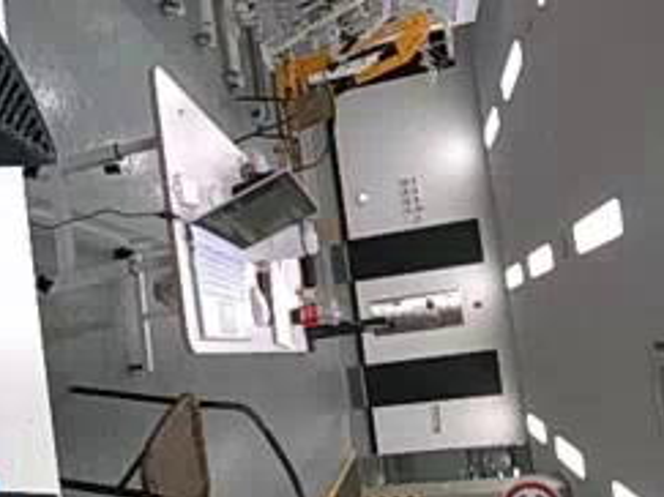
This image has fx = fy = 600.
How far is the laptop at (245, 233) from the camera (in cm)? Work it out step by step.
Real size ≈ 34.0 cm
Endpoints: (200, 322), (276, 173)
Size in pixels = √((276 − 200)² + (322 − 173)²) = 167 px
Distance = focal length × real size ÷ size in pixels = 600 × 34.0 ÷ 167 = 122.2 cm
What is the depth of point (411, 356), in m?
9.371
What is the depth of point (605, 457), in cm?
567.9
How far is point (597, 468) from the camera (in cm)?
599.6
